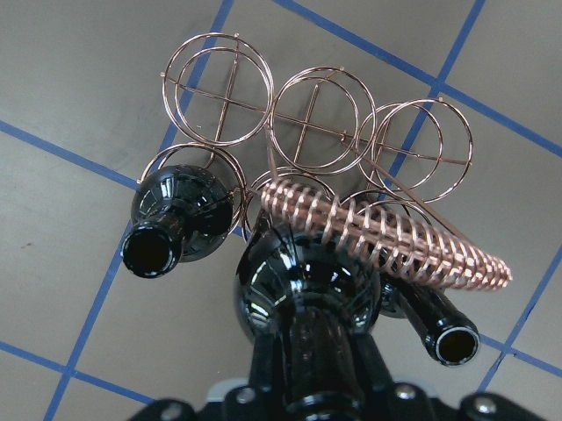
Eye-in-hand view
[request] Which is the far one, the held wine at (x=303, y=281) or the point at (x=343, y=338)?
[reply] held wine at (x=303, y=281)
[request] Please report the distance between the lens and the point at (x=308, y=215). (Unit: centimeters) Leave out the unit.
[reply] 13
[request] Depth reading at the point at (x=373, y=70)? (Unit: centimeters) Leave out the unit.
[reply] 43
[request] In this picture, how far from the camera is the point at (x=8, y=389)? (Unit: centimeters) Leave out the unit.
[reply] 48
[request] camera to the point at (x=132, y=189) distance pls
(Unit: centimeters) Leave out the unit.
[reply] 44
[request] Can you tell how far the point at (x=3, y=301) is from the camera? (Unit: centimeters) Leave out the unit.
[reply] 45
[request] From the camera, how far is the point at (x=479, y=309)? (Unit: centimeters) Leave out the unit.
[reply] 49
